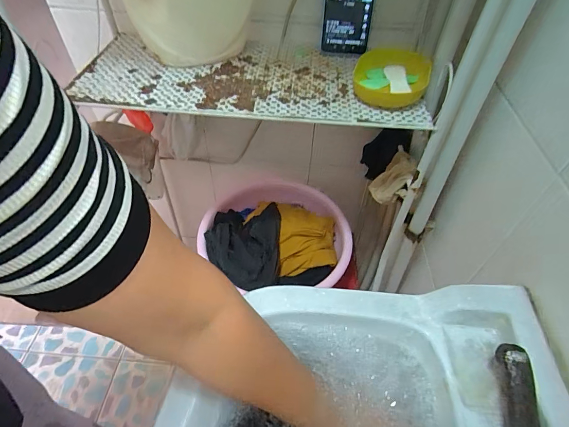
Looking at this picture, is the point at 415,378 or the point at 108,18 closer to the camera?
the point at 415,378

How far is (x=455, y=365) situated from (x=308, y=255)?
40.8 cm

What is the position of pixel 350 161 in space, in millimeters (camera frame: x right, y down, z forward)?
(166, -131, 873)

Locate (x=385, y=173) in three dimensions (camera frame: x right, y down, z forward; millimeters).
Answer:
(185, -73, 632)

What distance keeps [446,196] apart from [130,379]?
1056 millimetres

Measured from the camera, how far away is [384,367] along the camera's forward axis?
1.299ft

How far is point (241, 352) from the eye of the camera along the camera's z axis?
291mm

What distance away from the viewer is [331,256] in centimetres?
77.0

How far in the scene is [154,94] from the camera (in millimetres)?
510

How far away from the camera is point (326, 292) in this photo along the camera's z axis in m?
0.424

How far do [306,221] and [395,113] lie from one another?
0.341m

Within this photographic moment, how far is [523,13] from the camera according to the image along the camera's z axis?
389 mm

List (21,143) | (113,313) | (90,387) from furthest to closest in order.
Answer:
(90,387) > (113,313) > (21,143)

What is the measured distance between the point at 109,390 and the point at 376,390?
0.991 m

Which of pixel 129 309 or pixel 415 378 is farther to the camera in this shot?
pixel 415 378

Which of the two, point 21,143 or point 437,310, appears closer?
point 21,143

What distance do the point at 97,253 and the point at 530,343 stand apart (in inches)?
16.90

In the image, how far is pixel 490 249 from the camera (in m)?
0.685

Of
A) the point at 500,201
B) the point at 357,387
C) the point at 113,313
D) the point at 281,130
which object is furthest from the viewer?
the point at 281,130

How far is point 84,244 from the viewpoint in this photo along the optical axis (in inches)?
6.48

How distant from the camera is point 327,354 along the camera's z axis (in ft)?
1.315

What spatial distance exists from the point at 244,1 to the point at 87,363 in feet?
3.800

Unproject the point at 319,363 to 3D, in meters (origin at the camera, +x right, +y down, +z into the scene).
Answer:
(0.039, 0.169, 0.388)
